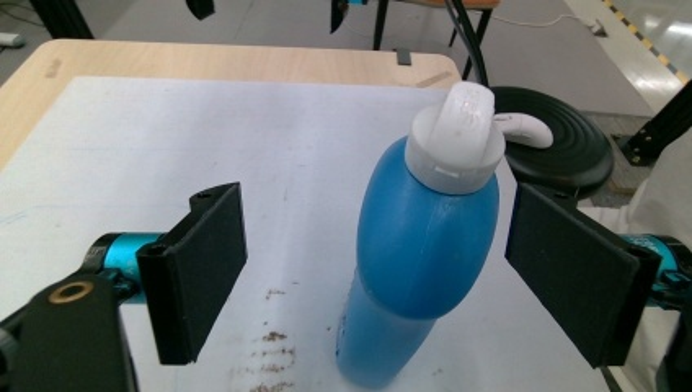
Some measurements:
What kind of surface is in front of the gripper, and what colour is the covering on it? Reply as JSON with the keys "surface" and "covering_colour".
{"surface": "table", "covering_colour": "white"}

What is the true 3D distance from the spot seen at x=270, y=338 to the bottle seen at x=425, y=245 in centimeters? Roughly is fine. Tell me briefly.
18 cm

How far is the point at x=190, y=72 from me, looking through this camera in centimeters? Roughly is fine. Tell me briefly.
Maybe 48 cm.

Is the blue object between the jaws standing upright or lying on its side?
Standing upright

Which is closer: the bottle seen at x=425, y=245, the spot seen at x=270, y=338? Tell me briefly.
I'd say the bottle.

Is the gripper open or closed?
Open

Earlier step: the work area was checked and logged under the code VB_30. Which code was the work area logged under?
The work area was logged under the code VB_30.

